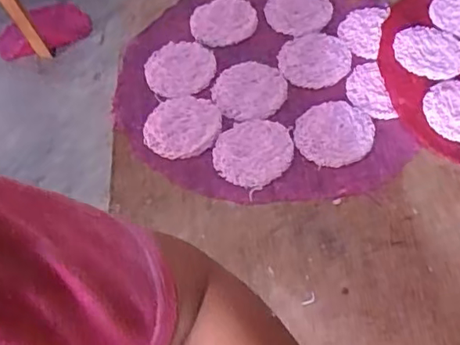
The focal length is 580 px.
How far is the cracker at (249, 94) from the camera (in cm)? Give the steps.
Opposite edges: (210, 90), (288, 90)
Actual size ≈ 8.6 cm
Size in pixels = 288 - 210 = 78 px
Depth = focal length × actual size / size in pixels = 580 × 8.6 / 78 = 63.9 cm
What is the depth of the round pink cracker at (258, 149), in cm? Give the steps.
Opposite edges: (212, 154), (293, 154)
Actual size ≈ 8.3 cm
Size in pixels = 293 - 212 = 81 px
Depth = focal length × actual size / size in pixels = 580 × 8.3 / 81 = 59.4 cm
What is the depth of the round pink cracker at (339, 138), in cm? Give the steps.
Opposite edges: (292, 134), (374, 134)
Actual size ≈ 8.5 cm
Size in pixels = 374 - 292 = 82 px
Depth = focal length × actual size / size in pixels = 580 × 8.5 / 82 = 60.1 cm
